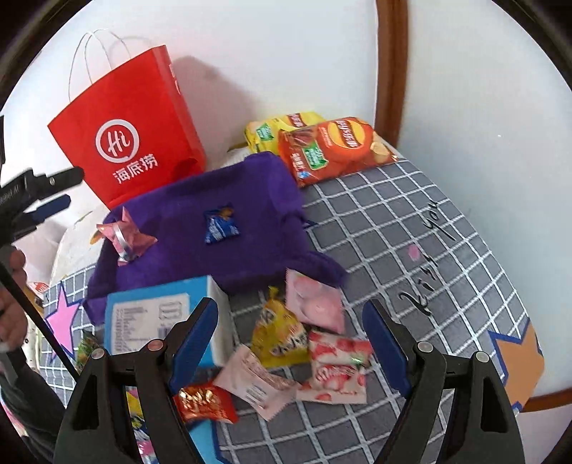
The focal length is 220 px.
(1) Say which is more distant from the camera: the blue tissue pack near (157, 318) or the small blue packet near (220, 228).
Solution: The small blue packet.
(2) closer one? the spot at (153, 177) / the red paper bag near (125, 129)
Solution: The red paper bag near (125, 129).
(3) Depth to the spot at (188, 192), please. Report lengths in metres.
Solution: 0.344 metres.
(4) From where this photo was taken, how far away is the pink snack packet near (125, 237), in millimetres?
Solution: 266 millimetres.
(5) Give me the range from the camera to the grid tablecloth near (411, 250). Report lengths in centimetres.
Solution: 25.6 centimetres.
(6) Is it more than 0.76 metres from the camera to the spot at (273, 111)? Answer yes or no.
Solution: No.
